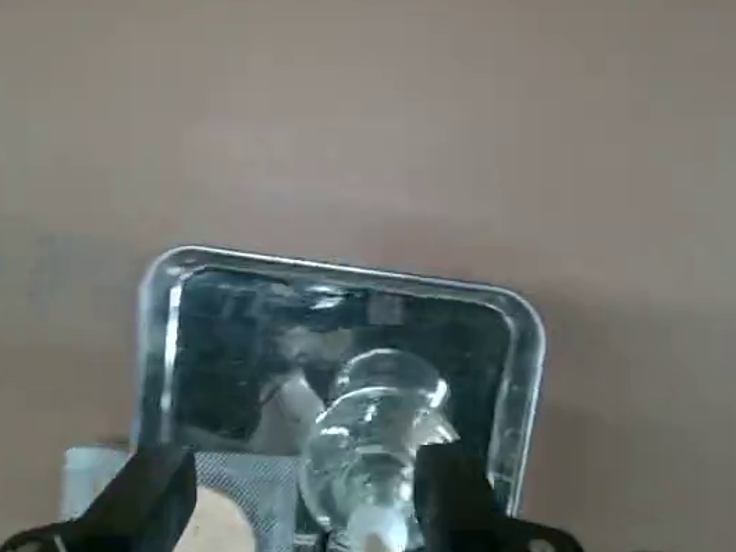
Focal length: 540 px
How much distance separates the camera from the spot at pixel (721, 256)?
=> Somewhere near 0.273m.
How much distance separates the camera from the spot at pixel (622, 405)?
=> Somewhere near 0.282m.
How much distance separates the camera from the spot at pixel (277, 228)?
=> Somewhere near 0.288m.
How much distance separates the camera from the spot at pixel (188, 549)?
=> Somewhere near 0.288m.
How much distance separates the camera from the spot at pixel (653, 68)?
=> Somewhere near 0.268m.
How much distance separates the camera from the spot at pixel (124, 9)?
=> Somewhere near 0.284m.
